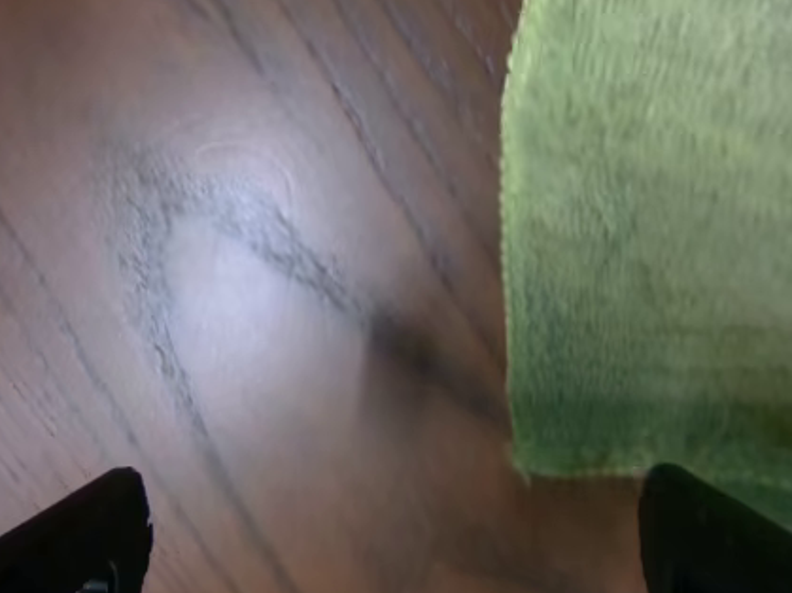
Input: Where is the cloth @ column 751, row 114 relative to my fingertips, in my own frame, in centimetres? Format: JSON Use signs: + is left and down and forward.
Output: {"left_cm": -6.2, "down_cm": -5.5, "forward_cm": 3.5}
